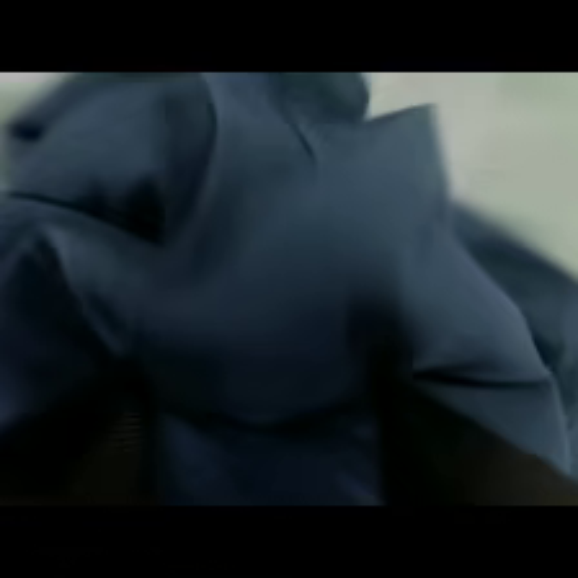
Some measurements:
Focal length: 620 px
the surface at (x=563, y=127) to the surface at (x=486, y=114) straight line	28 mm.
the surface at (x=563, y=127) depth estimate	205 mm.
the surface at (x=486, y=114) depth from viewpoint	201 mm.
